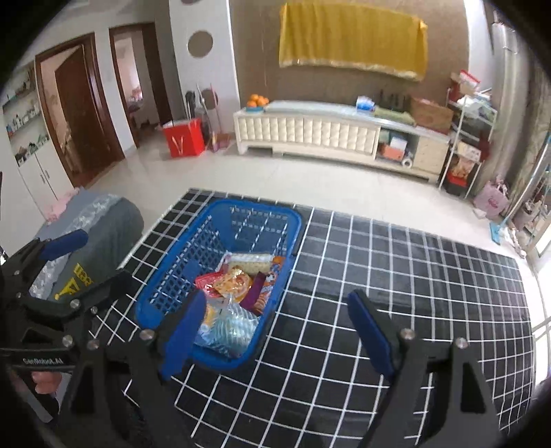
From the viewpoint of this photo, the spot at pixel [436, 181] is 52.9 inches away.
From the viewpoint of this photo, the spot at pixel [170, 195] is 57.2 inches away.
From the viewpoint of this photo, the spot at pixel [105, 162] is 88.0 inches away.
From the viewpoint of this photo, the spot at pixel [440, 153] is 46.2 inches away.
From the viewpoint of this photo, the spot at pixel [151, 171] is 70.7 inches away.
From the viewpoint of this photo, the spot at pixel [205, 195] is 24.5 inches away.
